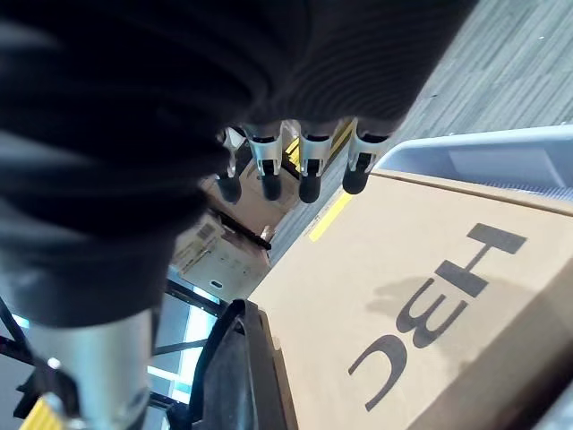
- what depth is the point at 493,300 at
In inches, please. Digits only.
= 7.4
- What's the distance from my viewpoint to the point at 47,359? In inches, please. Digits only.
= 3.2
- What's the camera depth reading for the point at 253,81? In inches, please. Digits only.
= 2.6
